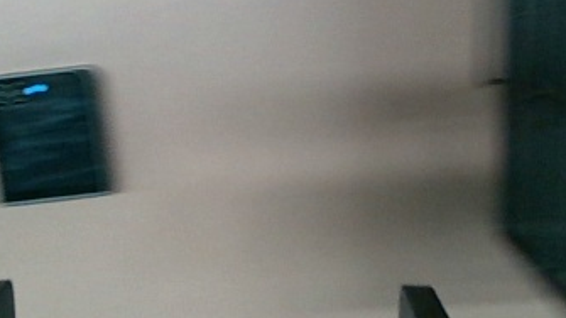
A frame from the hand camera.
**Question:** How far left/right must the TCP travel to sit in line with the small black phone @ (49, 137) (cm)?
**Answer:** 12.0 centimetres left

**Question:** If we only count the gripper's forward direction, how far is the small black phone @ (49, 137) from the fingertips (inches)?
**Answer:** 10.2 inches

